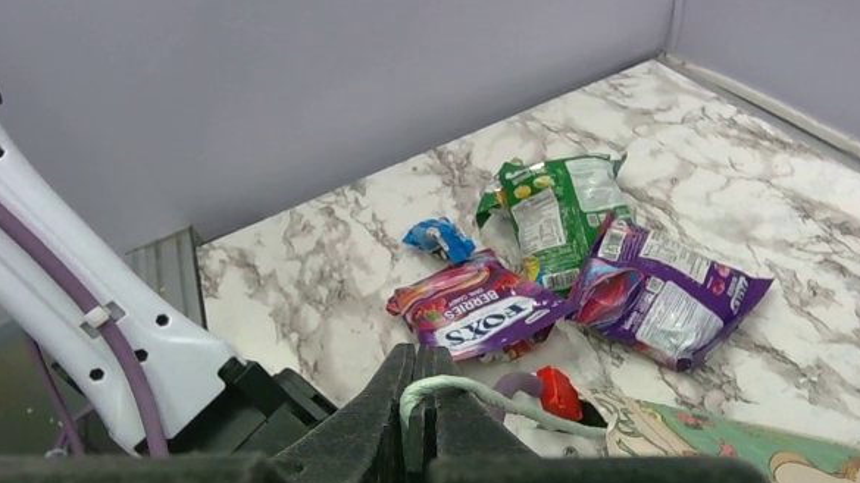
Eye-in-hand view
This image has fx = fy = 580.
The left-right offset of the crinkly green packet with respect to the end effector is 12.1 centimeters to the right.
